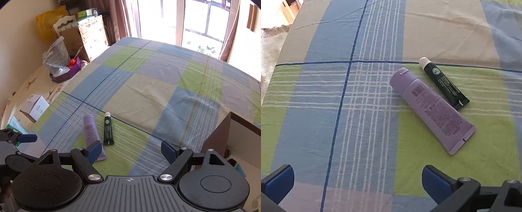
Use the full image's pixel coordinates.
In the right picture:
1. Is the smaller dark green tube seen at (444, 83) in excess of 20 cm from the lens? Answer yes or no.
Yes
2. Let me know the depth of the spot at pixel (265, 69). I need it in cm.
67.1 cm
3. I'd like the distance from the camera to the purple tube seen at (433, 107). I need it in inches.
9.2 in
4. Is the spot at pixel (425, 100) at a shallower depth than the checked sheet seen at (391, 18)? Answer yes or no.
Yes
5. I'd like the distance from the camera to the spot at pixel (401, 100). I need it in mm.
263 mm
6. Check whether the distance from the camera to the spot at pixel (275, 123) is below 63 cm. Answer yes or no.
Yes
